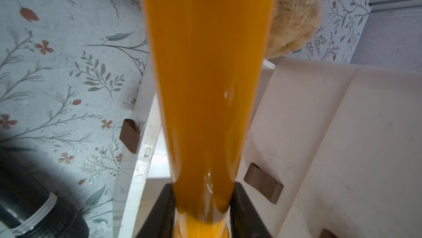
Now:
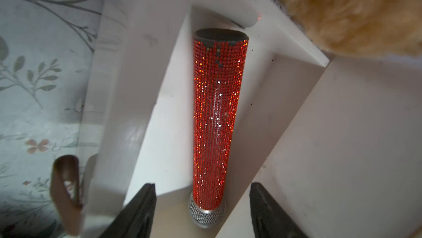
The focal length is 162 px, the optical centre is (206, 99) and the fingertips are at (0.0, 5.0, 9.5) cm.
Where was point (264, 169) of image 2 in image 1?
[246, 140]
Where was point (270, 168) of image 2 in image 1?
[250, 138]
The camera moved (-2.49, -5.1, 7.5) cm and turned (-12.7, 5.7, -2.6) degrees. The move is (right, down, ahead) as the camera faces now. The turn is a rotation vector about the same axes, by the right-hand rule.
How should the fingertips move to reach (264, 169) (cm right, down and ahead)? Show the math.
In image 1: (246, 140)
Lens distortion: small
Without the rotation = (246, 140) rotated by (12.7, -5.7, 2.6) degrees = (227, 104)
Parallax in y = 104 - 169 = -65 px
Pixels from centre = 104 - 99 = 5 px
Depth = (focal length * move down - pixels from centre * move ahead) / parallax = (162 * (-5.1) - 5 * 7.5) / (-65) = (-826.2 - 37.5) / (-65) = -863.7 / (-65) = 13.3 cm
Right of the camera ~ 4.8 cm
Down from the camera ~ 5.4 cm
Offset = (right, down, depth) - fingertips = (4.8, 5.4, 13.3) - (0.0, 5.0, 9.5) = (4.8, 0.4, 3.8) cm
Between the fingers? no
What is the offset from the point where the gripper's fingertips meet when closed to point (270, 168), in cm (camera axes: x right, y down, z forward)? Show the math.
In image 1: (250, 138)
Lens distortion: small
Without the rotation = (250, 138) rotated by (12.7, -5.7, 2.6) degrees = (231, 102)
Parallax in y = 102 - 168 = -66 px
Pixels from centre = 102 - 99 = 3 px
Depth = (focal length * move down - pixels from centre * move ahead) / parallax = (162 * (-5.1) - 3 * 7.5) / (-66) = (-826.2 - 22.5) / (-66) = -848.7 / (-66) = 12.9 cm
Right of the camera ~ 5.1 cm
Down from the camera ~ 5.1 cm
Offset = (right, down, depth) - fingertips = (5.1, 5.1, 12.9) - (0.0, 5.0, 9.5) = (5.1, 0.1, 3.4) cm
Between the fingers? no
